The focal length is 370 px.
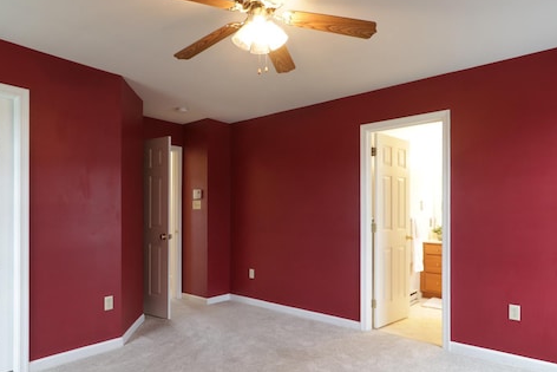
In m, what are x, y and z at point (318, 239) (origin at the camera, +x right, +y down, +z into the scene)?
(0.44, 0.61, 4.23)

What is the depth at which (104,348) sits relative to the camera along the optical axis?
3.05m

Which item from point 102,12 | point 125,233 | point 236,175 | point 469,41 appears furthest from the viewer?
point 236,175

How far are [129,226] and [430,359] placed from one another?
292 cm

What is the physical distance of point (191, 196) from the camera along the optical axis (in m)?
5.04

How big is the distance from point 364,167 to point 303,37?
1.66 meters

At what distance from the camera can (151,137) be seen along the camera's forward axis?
471 centimetres

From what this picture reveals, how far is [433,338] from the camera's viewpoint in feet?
11.8

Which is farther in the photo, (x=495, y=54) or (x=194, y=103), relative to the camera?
(x=194, y=103)

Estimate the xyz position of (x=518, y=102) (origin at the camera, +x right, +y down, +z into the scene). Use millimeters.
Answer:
(1867, -649, 3035)

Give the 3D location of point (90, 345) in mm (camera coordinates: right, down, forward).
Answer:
(-1586, 1340, 2966)

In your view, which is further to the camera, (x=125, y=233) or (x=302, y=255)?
(x=302, y=255)

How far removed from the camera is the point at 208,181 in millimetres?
4877

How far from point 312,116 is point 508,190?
208cm

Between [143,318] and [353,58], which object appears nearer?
[353,58]

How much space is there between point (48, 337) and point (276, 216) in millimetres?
2707

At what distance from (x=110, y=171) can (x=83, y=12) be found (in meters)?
1.38

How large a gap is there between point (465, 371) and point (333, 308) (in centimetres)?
144

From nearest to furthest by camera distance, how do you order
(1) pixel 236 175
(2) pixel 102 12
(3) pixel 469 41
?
(2) pixel 102 12 < (3) pixel 469 41 < (1) pixel 236 175

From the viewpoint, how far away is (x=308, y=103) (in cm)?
426

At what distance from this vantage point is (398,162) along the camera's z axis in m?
4.19

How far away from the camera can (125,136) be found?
135 inches

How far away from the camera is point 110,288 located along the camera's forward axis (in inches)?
124
